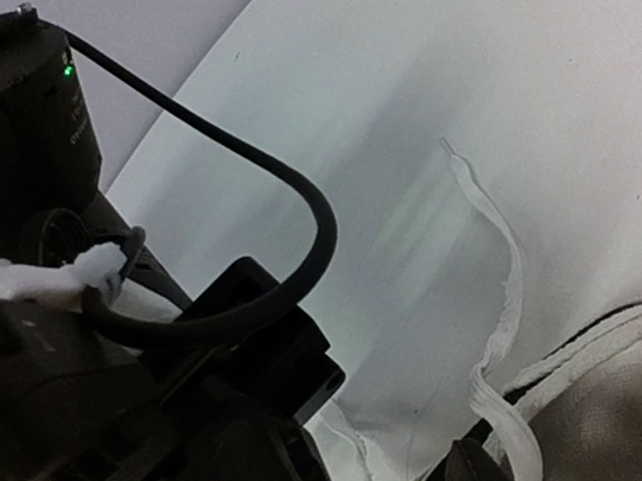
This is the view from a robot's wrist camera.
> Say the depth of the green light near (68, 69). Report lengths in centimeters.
Roughly 12.4 centimeters
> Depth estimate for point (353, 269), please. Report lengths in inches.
Roughly 10.6 inches
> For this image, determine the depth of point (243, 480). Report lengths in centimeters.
Roughly 10.3 centimeters
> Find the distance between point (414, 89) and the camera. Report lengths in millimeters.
Roughly 304 millimeters
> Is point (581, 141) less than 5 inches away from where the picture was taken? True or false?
False
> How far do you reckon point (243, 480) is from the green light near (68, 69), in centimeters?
Roughly 12.3 centimeters
